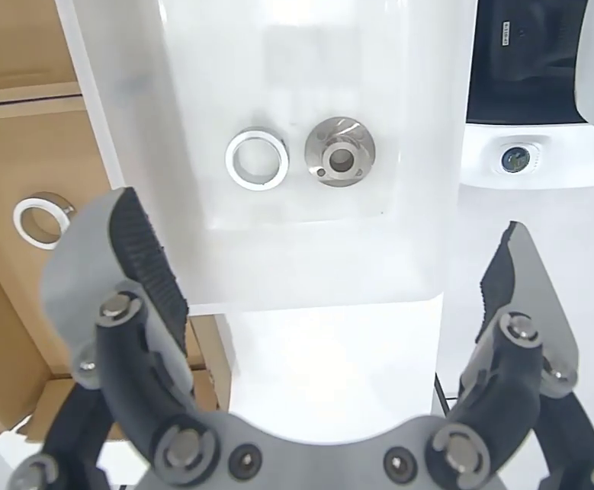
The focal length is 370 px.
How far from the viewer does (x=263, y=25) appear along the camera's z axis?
24.3cm

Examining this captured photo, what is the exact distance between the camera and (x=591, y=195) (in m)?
1.028

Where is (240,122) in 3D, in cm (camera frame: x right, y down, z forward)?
(-4.4, -9.5, 28.0)

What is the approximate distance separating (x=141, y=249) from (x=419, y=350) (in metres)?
0.376

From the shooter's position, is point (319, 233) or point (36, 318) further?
point (36, 318)

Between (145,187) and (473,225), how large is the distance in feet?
3.451

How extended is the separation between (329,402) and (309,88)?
0.368 m

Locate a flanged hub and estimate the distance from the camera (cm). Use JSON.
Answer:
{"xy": [341, 153], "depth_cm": 27.3}

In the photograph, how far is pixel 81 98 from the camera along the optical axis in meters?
0.212

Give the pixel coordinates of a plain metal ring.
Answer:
[258, 159]

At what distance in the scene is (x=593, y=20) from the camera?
253 mm

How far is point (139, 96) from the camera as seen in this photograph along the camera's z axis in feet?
0.738

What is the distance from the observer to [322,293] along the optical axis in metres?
0.252

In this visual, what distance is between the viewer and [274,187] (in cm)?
30.8

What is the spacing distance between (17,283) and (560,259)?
139.1 cm

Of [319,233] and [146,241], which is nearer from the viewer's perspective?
[146,241]

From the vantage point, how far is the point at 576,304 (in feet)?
4.144

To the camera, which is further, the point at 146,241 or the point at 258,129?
the point at 258,129

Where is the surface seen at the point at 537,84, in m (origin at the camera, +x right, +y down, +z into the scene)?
(0.450, -0.297, 0.618)
